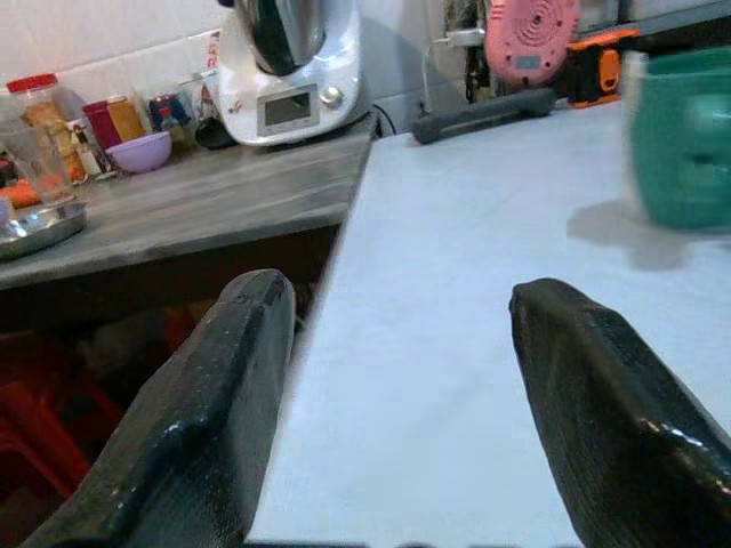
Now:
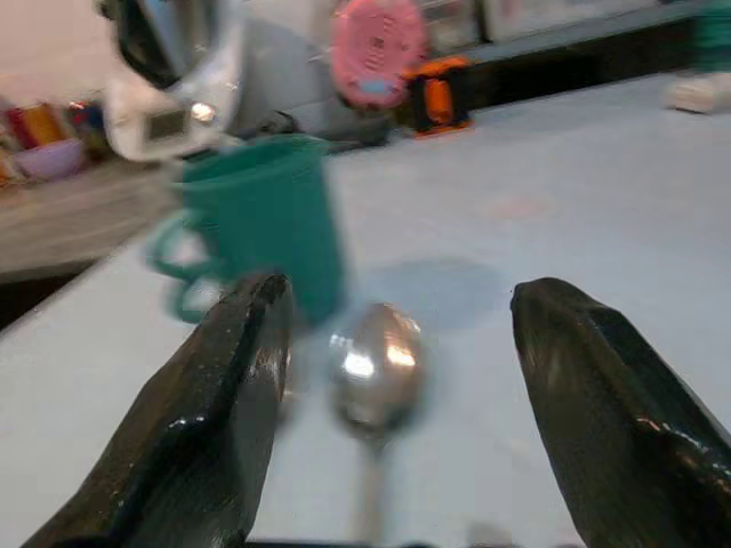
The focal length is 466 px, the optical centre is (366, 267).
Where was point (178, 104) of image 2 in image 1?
[299, 88]
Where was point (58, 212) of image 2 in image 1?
[201, 191]
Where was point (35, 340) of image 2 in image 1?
[384, 265]
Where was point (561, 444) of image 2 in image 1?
on the gripper
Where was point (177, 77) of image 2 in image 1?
[296, 63]
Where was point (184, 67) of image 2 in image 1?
[301, 54]
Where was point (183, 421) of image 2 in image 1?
on the gripper
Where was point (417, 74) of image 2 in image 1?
[587, 45]
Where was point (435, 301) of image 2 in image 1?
out of view
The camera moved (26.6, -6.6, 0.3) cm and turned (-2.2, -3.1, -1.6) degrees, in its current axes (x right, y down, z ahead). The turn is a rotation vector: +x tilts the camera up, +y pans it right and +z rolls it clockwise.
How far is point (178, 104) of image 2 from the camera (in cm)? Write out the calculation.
Same point in image 1: (299, 88)
Lens distortion: small
Without the rotation = (299, 88) rotated by (2.2, 3.1, 1.6) degrees = (329, 67)
Disparity in x = 329 - 178 = 151 px
Pixels from centre = 329 - 366 = -37 px
Depth = (focal length × move right - pixels from centre × move ahead) / disparity = (466 × 26.6 - (-37) × 0.3) / 151 = (12395.6 - (-11.1)) / 151 = 12406.7 / 151 = 82.2 cm
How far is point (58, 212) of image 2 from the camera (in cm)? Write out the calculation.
Same point in image 1: (201, 191)
Lens distortion: small
Without the rotation = (201, 191) rotated by (2.2, 3.1, 1.6) degrees = (230, 170)
Disparity in x = 230 - 58 = 172 px
Pixels from centre = 230 - 366 = -136 px
Depth = (focal length × move right - pixels from centre × move ahead) / disparity = (466 × 26.6 - (-136) × 0.3) / 172 = (12395.6 - (-40.8)) / 172 = 12436.4 / 172 = 72.3 cm
